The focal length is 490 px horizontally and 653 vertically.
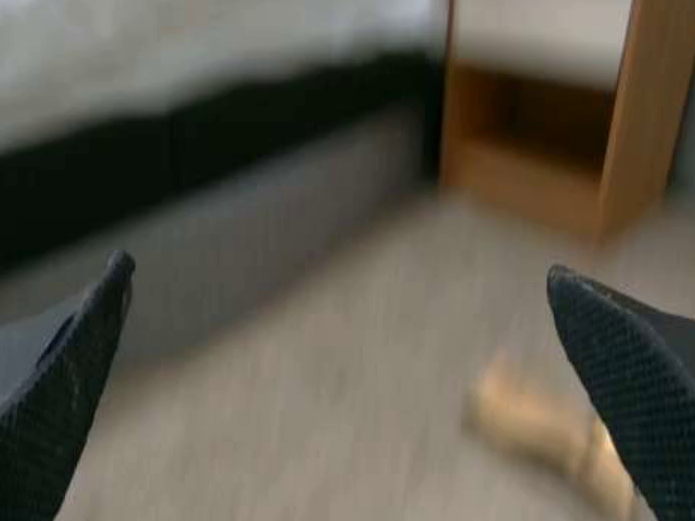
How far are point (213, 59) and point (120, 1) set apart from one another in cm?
14.9

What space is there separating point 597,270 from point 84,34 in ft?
2.803

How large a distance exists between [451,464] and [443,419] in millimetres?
59

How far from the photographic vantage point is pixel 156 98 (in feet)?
2.109

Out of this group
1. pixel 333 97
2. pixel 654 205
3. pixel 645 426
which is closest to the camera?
pixel 645 426

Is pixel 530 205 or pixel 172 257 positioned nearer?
pixel 172 257

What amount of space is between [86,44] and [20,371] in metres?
0.556

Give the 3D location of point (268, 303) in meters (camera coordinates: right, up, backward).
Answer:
(-0.136, -0.055, -0.824)

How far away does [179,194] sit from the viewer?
711 millimetres

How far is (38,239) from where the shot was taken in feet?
1.920

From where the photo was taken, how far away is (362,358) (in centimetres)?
71.0

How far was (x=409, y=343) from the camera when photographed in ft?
2.423

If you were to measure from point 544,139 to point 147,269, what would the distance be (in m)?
0.955

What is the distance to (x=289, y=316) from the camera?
791 mm

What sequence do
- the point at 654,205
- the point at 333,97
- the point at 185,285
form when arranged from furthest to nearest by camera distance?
the point at 654,205 > the point at 333,97 > the point at 185,285

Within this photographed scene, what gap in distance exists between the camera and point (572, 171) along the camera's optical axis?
106.5cm

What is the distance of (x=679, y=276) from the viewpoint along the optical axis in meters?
0.885

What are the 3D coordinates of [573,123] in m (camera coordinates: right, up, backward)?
(0.532, 0.242, -1.215)

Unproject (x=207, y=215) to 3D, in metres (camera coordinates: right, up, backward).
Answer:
(-0.210, 0.050, -0.718)

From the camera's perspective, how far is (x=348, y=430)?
0.604 metres

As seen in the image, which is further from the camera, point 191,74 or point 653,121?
point 653,121

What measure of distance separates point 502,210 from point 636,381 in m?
1.032

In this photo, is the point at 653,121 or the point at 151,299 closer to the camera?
the point at 151,299
